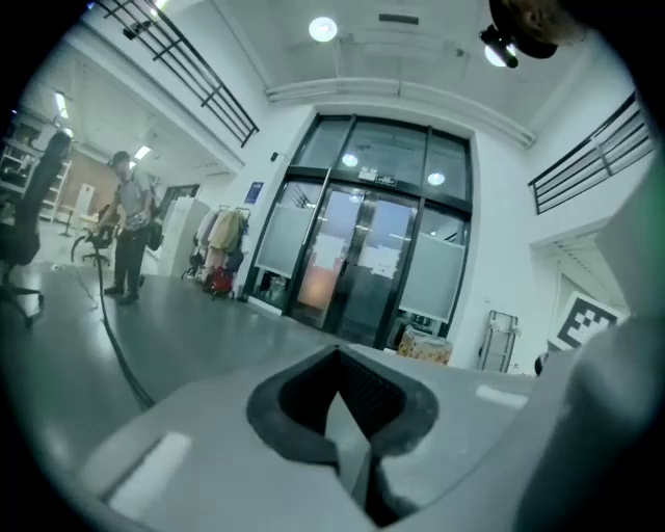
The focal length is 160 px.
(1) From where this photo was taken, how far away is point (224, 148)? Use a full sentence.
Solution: Point (224, 148) sits 210 centimetres from the camera.
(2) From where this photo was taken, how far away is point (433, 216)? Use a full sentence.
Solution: Point (433, 216) sits 215 centimetres from the camera.
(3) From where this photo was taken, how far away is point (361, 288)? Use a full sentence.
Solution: Point (361, 288) sits 224 centimetres from the camera.
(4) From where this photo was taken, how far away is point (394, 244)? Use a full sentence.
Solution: Point (394, 244) sits 220 centimetres from the camera.
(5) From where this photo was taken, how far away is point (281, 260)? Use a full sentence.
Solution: Point (281, 260) sits 258 centimetres from the camera.
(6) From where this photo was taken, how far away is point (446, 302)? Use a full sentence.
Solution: Point (446, 302) sits 197 centimetres from the camera.
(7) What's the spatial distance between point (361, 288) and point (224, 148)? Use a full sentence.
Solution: The distance separating point (361, 288) and point (224, 148) is roughly 343 centimetres.
